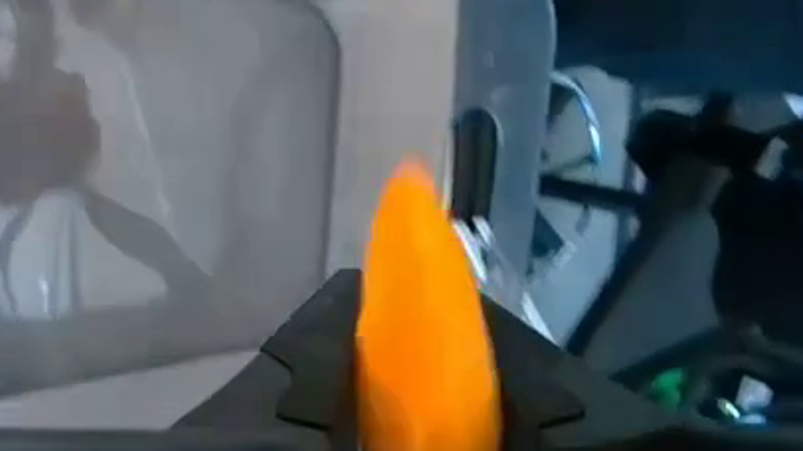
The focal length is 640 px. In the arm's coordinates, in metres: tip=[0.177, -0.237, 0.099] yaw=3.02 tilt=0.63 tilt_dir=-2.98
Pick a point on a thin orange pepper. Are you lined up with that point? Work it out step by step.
Thin orange pepper: at (428, 349)
Where the gripper would land if lowered vertically: (172, 200)
Offset right in the picture ≈ -0.021 m (as if seen from straight overhead; perspective puts the point's pixel right of the landing spot)
Offset up in the picture ≈ 0.008 m (as if seen from straight overhead; perspective puts the point's pixel below the landing spot)
Picture right, in the arm's axes = (cos(yaw), sin(yaw)) = (cos(3.02), sin(3.02)) = (-0.993, 0.121)
Picture up, in the arm's axes = (-sin(yaw), cos(yaw)) = (-0.121, -0.993)
Move = offset right × picture right + offset up × picture up = -0.021 × (-0.993, 0.121) + 0.008 × (-0.121, -0.993) = (0.020, -0.010) m
New position = tip + move = (0.177, -0.237) + (0.020, -0.010) = (0.197, -0.247) m
Length of the move = √(0.020² + (-0.010)²) = 0.022 m
Lined up (within 0.02 m)? 0.022 ≥ 0.02, so no
